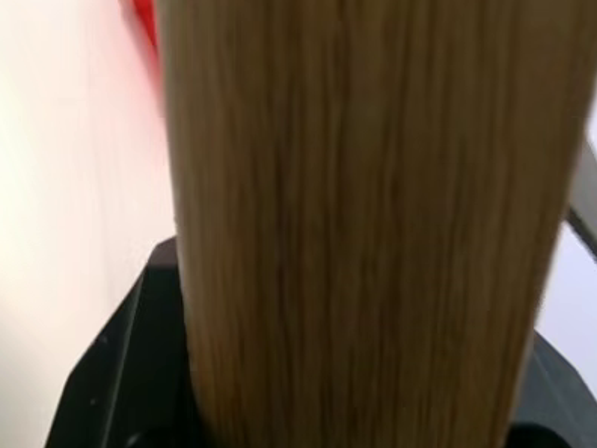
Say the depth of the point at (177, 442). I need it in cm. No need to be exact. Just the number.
6
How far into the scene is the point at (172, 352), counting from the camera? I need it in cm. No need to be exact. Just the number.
6
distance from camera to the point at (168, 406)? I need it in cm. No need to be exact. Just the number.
6
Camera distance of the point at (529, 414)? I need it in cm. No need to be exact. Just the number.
6
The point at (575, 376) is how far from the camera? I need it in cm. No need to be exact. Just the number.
7
